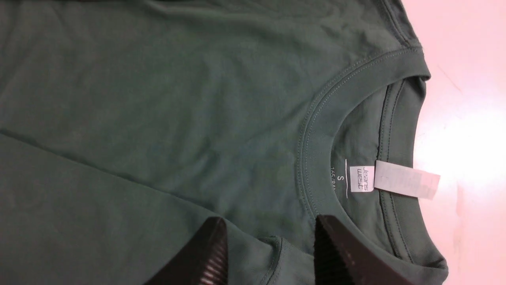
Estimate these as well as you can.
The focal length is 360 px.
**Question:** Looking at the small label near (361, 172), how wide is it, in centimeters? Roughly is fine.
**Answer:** roughly 2 cm

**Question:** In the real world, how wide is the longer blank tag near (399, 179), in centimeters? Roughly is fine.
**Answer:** roughly 2 cm

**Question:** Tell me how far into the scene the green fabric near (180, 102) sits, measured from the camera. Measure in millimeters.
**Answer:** roughly 278 mm

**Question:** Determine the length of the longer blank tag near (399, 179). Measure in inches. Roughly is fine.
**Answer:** roughly 2 in

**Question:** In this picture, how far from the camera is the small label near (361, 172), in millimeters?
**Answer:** roughly 280 mm

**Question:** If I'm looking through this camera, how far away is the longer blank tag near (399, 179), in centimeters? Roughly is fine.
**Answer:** roughly 28 cm

